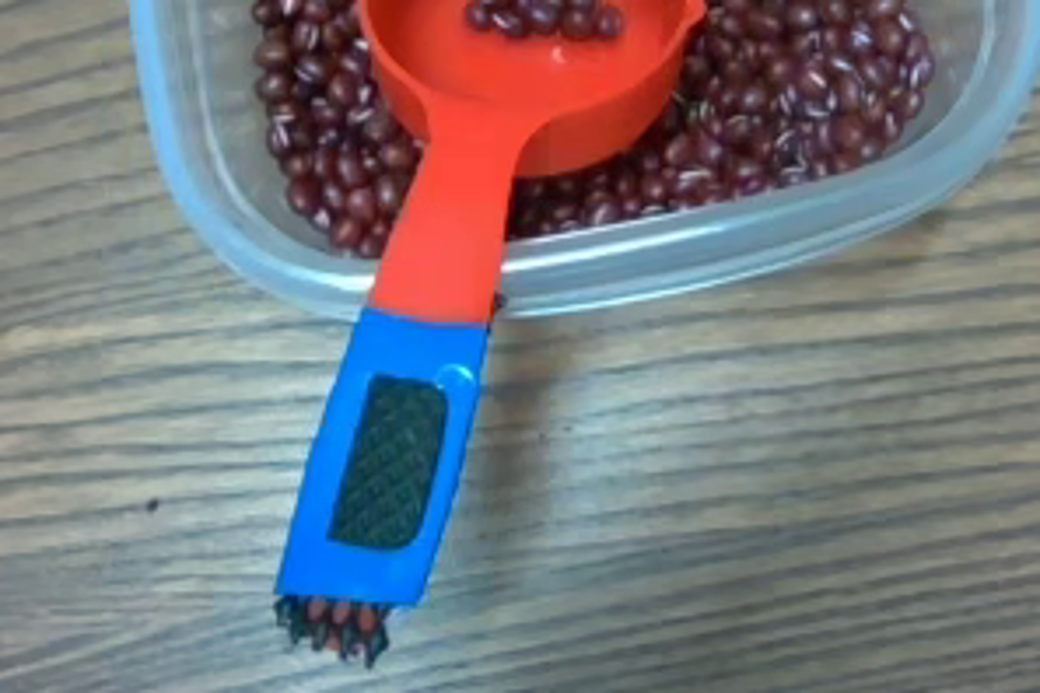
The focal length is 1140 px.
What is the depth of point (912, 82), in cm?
22.3
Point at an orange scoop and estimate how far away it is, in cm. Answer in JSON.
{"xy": [569, 113], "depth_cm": 20.0}
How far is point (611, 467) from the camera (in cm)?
25.7
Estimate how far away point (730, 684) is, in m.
0.249
